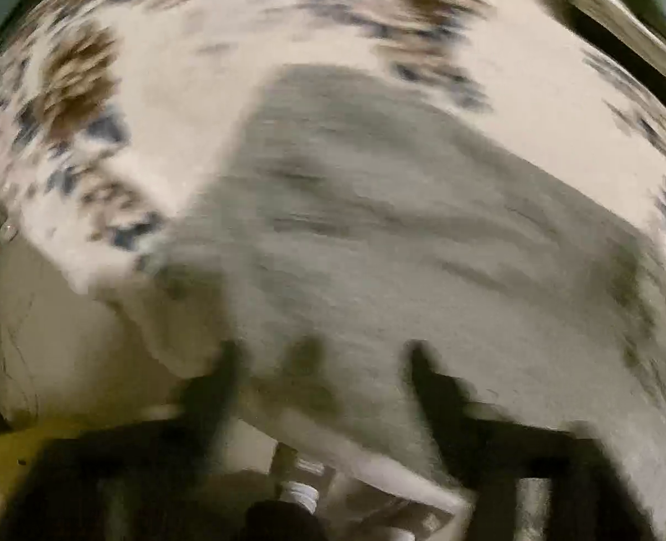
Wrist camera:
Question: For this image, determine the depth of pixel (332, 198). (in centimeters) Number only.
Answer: 17

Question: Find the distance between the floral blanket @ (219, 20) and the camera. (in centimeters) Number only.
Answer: 18

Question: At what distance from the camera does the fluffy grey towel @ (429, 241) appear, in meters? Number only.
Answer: 0.17

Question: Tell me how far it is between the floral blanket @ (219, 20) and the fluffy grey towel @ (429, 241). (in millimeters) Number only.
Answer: 206

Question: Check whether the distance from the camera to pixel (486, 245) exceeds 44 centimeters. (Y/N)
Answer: N

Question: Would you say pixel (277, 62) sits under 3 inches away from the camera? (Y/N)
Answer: N

